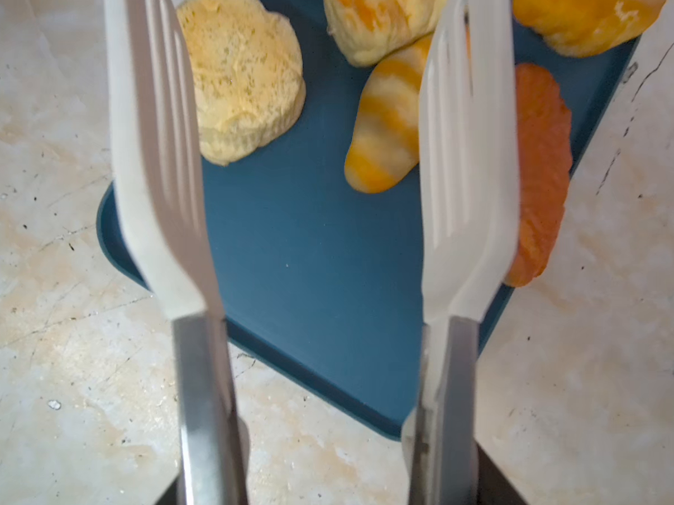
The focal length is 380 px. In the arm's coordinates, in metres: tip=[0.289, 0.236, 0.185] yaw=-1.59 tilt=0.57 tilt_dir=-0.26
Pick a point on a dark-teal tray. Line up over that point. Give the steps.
Dark-teal tray: pixel (312, 263)
Spot straight below the gripper: (292, 342)
Offset right in the image ≈ 0.014 m
Offset up in the image ≈ 0.050 m
Image right, in the arm's axes = (cos(yaw), sin(yaw)) = (cos(-1.59), sin(-1.59)) = (-0.019, -1.000)
Image up, in the arm's axes = (-sin(yaw), cos(yaw)) = (1.000, -0.019)
Move = offset right × image right + offset up × image up = 0.014 × (-0.019, -1.000) + 0.050 × (1.000, -0.019) = (0.050, -0.015) m
Goal = tip + move = (0.289, 0.236) + (0.050, -0.015) = (0.339, 0.221) m
Length of the move = √(0.050² + (-0.015)²) = 0.052 m
Lined up before moving (within 0.02 m)? 0.052 ≥ 0.02, so no
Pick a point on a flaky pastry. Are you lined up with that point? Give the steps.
Flaky pastry: pixel (393, 3)
Spot straight below the gripper: (292, 342)
Offset right in the image ≈ 0.058 m
Offset up in the image ≈ 0.198 m
Image right, in the arm's axes = (cos(yaw), sin(yaw)) = (cos(-1.59), sin(-1.59)) = (-0.019, -1.000)
Image up, in the arm's axes = (-sin(yaw), cos(yaw)) = (1.000, -0.019)
Move = offset right × image right + offset up × image up = 0.058 × (-0.019, -1.000) + 0.198 × (1.000, -0.019) = (0.197, -0.062) m
Goal = tip + move = (0.289, 0.236) + (0.197, -0.062) = (0.486, 0.174) m
Length of the move = √(0.197² + (-0.062)²) = 0.207 m
Lined up (within 0.02 m)? 0.207 ≥ 0.02, so no
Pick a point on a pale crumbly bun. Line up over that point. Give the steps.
Pale crumbly bun: pixel (248, 72)
Spot straight below the gripper: (292, 342)
Offset right in the image ≈ -0.028 m
Offset up in the image ≈ 0.150 m
Image right, in the arm's axes = (cos(yaw), sin(yaw)) = (cos(-1.59), sin(-1.59)) = (-0.019, -1.000)
Image up, in the arm's axes = (-sin(yaw), cos(yaw)) = (1.000, -0.019)
Move = offset right × image right + offset up × image up = -0.028 × (-0.019, -1.000) + 0.150 × (1.000, -0.019) = (0.151, 0.025) m
Goal = tip + move = (0.289, 0.236) + (0.151, 0.025) = (0.440, 0.261) m
Length of the move = √(0.151² + 0.025²) = 0.153 m
Lined up before moving (within 0.02 m)? 0.153 ≥ 0.02, so no
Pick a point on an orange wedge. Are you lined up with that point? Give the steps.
Orange wedge: pixel (584, 3)
Spot straight below the gripper: (292, 342)
Offset right in the image ≈ 0.179 m
Offset up in the image ≈ 0.202 m
Image right, in the arm's axes = (cos(yaw), sin(yaw)) = (cos(-1.59), sin(-1.59)) = (-0.019, -1.000)
Image up, in the arm's axes = (-sin(yaw), cos(yaw)) = (1.000, -0.019)
Move = offset right × image right + offset up × image up = 0.179 × (-0.019, -1.000) + 0.202 × (1.000, -0.019) = (0.199, -0.183) m
Goal = tip + move = (0.289, 0.236) + (0.199, -0.183) = (0.488, 0.053) m
Length of the move = √(0.199² + (-0.183)²) = 0.270 m
Lined up (within 0.02 m)? 0.270 ≥ 0.02, so no
